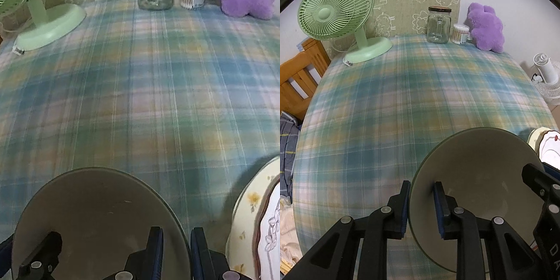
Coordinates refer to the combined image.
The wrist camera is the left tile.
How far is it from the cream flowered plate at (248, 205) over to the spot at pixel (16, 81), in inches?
They're about 16.6 inches apart.
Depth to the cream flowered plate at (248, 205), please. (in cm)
I'd estimate 17.2 centimeters.
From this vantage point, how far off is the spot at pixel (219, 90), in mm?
Its depth is about 291 millimeters.
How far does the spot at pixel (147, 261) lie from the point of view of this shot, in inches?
3.1 inches.
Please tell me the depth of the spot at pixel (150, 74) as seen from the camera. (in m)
Roughly 0.320 meters from the viewpoint.
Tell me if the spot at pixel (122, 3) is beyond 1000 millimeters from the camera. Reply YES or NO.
NO
